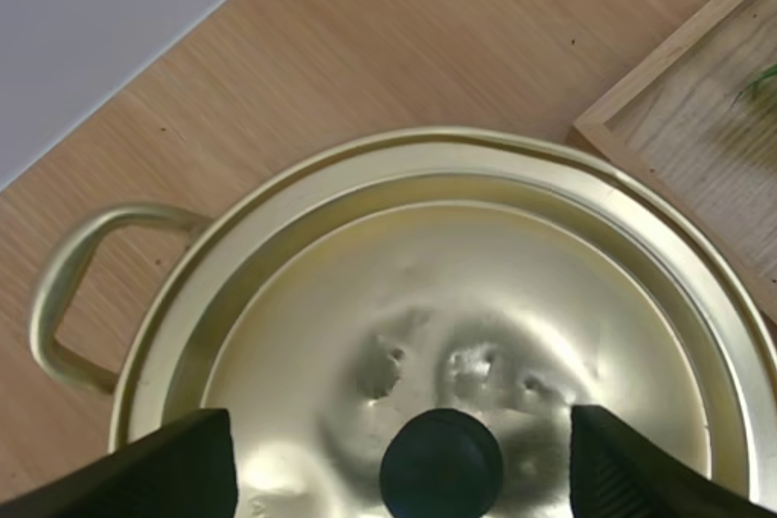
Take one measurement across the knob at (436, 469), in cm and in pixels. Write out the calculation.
Actual span ~ 2.5 cm
Edge pixels: (398, 431), (482, 515)
Apparent span = sqrt((482 - 398)**2 + (515 - 431)**2) = 119 px
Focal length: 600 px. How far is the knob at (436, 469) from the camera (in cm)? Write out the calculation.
Depth = focal length * actual span / apparent span = 600 * 2.5 / 119 = 12.6 cm
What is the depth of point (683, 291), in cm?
15.1
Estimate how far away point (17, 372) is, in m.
0.231
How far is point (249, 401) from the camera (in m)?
0.155
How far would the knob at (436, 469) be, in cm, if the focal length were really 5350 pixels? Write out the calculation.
Depth = focal length * actual span / apparent span = 5350 * 2.5 / 119 = 112.4 cm
